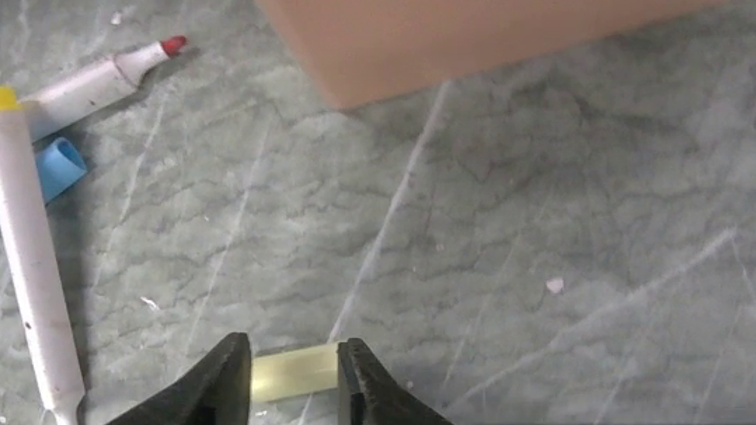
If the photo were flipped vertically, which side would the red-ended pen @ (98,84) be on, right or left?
left
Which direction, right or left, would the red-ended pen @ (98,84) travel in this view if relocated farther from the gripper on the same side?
left
